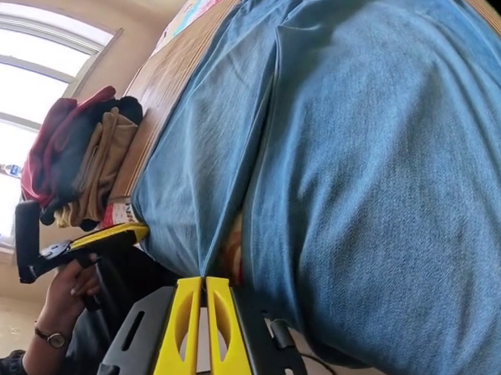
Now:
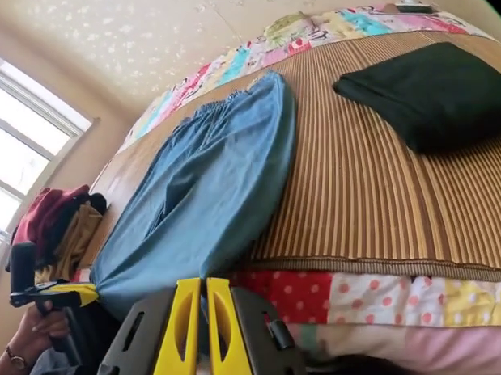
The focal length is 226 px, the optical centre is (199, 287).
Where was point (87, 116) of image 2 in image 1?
[107, 29]
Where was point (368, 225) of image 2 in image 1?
out of view
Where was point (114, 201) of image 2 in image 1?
[153, 104]
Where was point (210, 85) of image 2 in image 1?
out of view
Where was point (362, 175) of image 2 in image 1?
out of view
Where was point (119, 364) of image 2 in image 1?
on the gripper
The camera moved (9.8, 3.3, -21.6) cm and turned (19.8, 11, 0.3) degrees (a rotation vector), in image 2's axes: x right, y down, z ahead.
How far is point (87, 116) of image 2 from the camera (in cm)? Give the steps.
Match in image 1: (107, 29)
Lens distortion: too large to triangulate
Depth ≈ 152.3 cm
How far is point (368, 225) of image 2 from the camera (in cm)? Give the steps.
Match in image 1: out of view, so can't triangulate
Depth ≈ 18.0 cm
